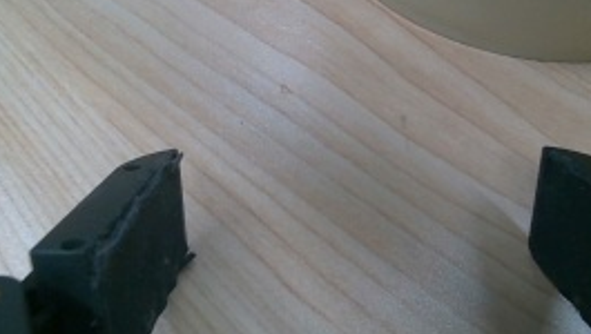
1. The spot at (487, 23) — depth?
About 11.8 cm.
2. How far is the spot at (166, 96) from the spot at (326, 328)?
Around 6.8 cm.
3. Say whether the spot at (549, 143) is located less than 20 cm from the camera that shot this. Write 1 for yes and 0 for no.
1
